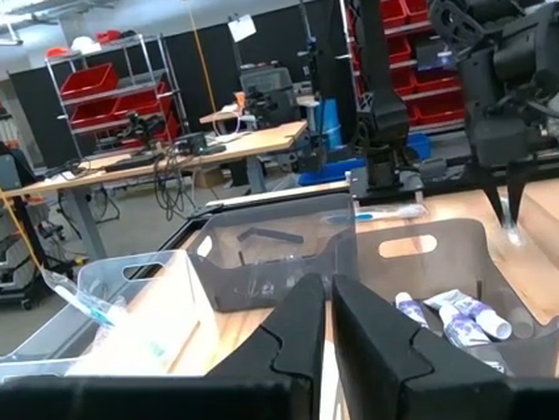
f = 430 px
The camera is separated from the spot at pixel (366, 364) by 7cm.
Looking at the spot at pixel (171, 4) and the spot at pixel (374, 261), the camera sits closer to the spot at pixel (374, 261).
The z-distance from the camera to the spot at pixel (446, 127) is 391cm.
